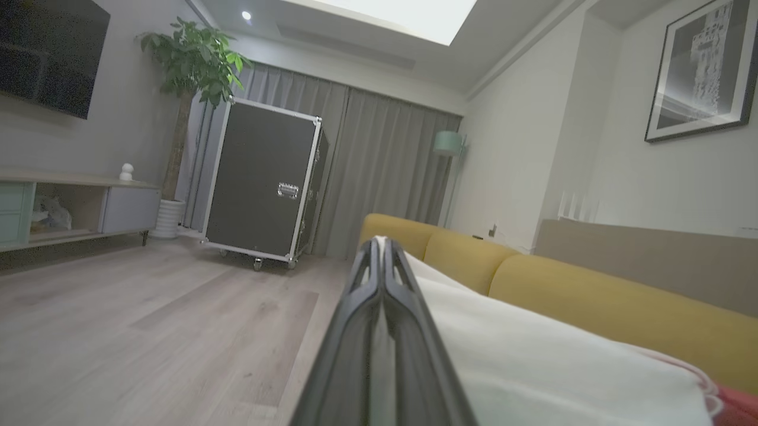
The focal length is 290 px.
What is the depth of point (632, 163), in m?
1.451
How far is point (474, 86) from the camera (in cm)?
320.3
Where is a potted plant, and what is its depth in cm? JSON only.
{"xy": [195, 60], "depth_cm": 233.7}
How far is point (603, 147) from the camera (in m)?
1.661
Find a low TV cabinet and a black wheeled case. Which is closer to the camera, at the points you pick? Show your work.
Low TV cabinet: at (71, 202), depth ≈ 174.7 cm
Black wheeled case: at (260, 183), depth ≈ 224.4 cm
Depths: 174.7 < 224.4
Closer: low TV cabinet
